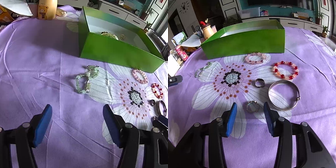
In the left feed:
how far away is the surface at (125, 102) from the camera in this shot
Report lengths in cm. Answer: 20.4
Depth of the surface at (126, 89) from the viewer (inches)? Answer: 8.8
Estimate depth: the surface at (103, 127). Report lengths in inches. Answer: 6.4
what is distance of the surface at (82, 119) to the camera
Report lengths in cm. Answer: 16.0
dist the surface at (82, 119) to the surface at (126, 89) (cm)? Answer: 12.9
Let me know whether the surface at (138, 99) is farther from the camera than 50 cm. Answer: nope
